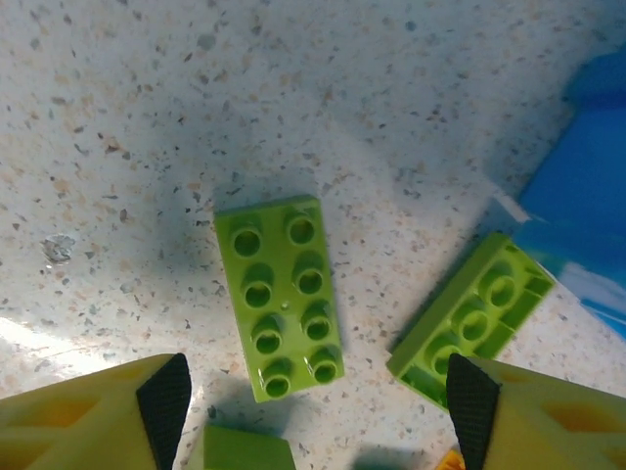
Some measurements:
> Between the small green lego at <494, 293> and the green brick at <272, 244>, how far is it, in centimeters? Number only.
8.6
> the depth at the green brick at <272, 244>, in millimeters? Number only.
115
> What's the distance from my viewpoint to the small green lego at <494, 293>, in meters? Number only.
0.141
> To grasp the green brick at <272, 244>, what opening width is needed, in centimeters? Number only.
3.2
